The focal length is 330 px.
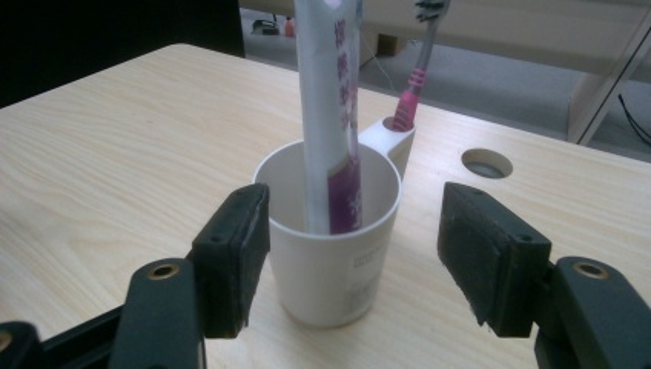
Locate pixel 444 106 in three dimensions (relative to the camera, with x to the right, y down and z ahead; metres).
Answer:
(0.622, -0.404, 1.734)

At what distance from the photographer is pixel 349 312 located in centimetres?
19.7

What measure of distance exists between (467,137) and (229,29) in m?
1.228

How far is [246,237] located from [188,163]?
0.288 metres

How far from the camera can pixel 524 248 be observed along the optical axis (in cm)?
6.7

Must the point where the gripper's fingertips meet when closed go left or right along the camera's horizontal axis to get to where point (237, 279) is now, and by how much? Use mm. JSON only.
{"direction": "left", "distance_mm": 27}

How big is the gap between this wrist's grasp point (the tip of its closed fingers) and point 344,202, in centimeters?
2.9

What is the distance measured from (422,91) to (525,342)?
1.811 metres

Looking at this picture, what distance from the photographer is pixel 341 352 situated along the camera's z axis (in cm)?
20.0

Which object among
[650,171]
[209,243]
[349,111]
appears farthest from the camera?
[650,171]

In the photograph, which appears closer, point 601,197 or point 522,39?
point 601,197

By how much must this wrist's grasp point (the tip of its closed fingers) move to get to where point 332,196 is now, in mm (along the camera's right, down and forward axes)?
(-6, -2, 25)

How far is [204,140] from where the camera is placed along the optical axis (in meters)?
0.364

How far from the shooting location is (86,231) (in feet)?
0.885

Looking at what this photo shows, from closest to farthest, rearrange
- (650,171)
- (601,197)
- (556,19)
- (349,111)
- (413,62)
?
(349,111) → (601,197) → (650,171) → (556,19) → (413,62)

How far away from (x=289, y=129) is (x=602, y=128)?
178.8cm

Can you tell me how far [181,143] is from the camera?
359 mm

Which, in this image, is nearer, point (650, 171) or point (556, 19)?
point (650, 171)

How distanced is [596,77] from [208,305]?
1822 millimetres

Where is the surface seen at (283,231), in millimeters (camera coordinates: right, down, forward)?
(-18, 21, 147)

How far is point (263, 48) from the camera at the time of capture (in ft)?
7.520

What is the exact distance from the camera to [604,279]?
6.1cm

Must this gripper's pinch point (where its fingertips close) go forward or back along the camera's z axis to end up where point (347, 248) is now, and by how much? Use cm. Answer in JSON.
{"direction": "forward", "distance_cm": 3.6}

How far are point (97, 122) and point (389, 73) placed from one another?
183.6 cm

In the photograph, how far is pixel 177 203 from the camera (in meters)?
0.293

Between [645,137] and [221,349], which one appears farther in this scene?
[645,137]

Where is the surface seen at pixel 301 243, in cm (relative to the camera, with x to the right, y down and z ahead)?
(-1.0, 2.6, 14.7)
